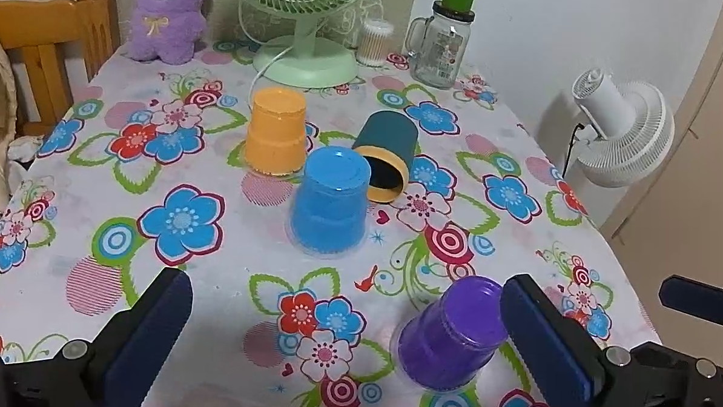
If the purple cup located at (441,349) is dragged toward the white fan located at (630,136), which side of the purple cup located at (441,349) trails, right or left?
Answer: Left.
Is a leftward sweep from the image centre the one that risks meeting the white fan?
Answer: No.
If the picture were rotated 90 degrees clockwise, would the blue cup located at (330,201) appear below or above the purple cup located at (441,349)?
Answer: Above.
If depth is the z coordinate along the optical axis, pointing away from the lens, is the depth of the purple cup located at (441,349) higher than that of the white fan?
Answer: No.
